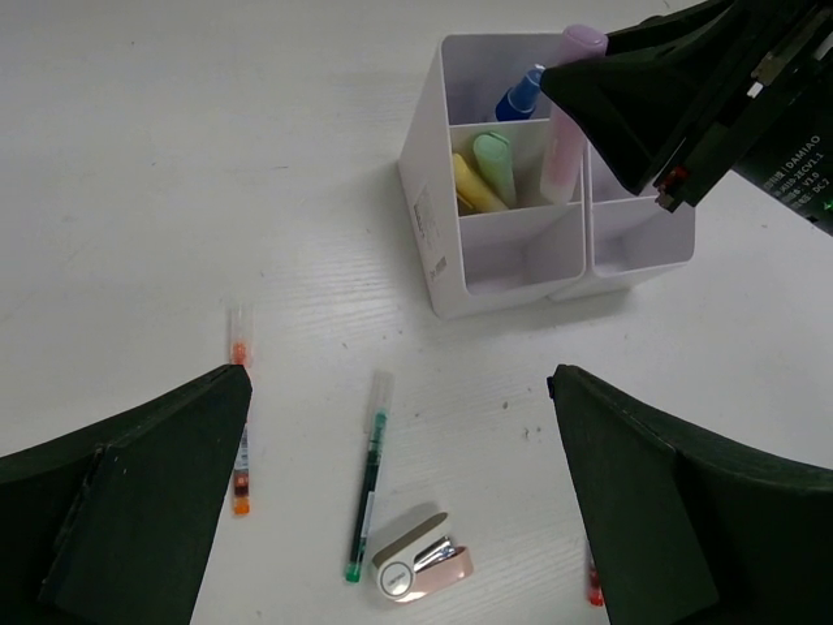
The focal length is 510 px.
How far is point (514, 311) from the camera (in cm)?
41.4
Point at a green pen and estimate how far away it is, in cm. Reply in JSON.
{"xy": [367, 488], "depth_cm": 34.7}
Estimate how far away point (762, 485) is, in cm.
6.1
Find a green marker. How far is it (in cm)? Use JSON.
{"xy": [495, 159], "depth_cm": 32.1}
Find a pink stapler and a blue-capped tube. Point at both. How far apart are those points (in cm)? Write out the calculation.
Pink stapler: at (419, 564), depth ~ 32.7 cm
Blue-capped tube: at (521, 95), depth ~ 31.7 cm
Offset in the image plane ~ 30.5 cm
Depth offset = 32.7 - 31.7 = 1.0 cm
Distance = sqrt(offset in the image plane**2 + depth offset**2) = sqrt(30.5**2 + 1.0**2) = 30.5 cm
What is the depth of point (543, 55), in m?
0.329
